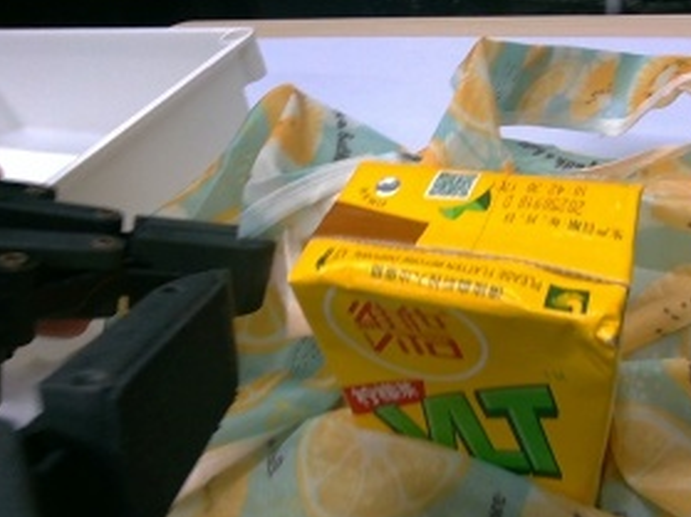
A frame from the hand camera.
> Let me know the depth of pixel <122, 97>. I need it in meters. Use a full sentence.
The distance from the camera to pixel <122, 97> is 0.388 meters.
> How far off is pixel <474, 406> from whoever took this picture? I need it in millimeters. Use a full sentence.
In this image, the depth of pixel <474, 406> is roughly 109 millimeters.
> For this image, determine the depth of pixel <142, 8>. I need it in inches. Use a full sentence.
Looking through the camera, pixel <142, 8> is about 60.3 inches away.
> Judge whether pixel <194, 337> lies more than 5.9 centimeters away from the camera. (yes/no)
yes
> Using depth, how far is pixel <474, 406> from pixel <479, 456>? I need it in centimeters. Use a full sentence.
A straight line from pixel <474, 406> to pixel <479, 456> would be 2.0 centimeters long.
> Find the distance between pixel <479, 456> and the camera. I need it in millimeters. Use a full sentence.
The z-distance from the camera to pixel <479, 456> is 121 millimeters.
